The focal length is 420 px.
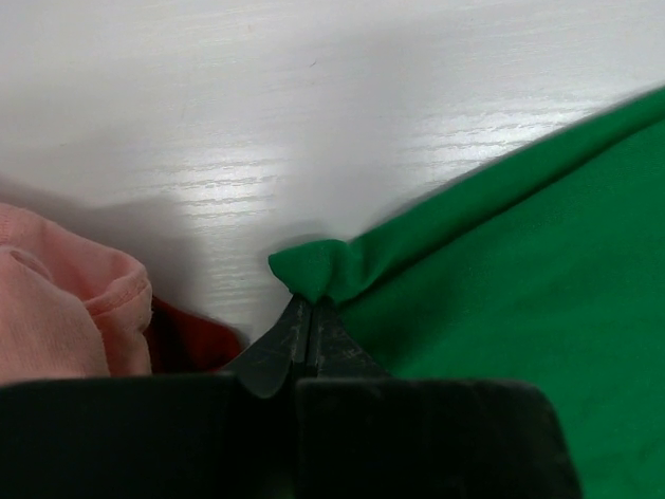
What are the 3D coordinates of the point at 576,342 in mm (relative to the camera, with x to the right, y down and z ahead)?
(93, 35, 155)

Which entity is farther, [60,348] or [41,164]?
[41,164]

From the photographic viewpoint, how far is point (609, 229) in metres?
0.146

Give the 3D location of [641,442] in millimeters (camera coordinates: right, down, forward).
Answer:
(127, 79, 167)

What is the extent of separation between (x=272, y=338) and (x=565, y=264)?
0.111m

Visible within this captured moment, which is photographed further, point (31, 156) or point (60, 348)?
point (31, 156)

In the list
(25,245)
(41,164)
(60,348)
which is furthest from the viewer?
(41,164)

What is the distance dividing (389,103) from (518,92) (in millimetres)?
43

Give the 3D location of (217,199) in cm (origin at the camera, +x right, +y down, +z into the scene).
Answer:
(-4.0, -1.7, 14.2)

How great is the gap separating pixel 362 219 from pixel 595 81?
90 mm

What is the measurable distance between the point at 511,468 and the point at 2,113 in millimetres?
170

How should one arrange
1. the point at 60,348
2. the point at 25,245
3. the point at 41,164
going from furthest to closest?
1. the point at 41,164
2. the point at 25,245
3. the point at 60,348

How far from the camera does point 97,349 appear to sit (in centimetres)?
9.9

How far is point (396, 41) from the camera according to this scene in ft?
0.437

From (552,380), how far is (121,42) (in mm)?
194

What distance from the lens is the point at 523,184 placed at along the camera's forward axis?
142mm

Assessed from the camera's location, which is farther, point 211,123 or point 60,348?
point 211,123

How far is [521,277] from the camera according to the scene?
5.84 inches

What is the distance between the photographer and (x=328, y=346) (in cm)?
9.5

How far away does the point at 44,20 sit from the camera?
12.9 cm

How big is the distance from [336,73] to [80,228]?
0.102 m

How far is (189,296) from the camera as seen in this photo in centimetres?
14.9

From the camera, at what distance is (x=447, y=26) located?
0.133 m
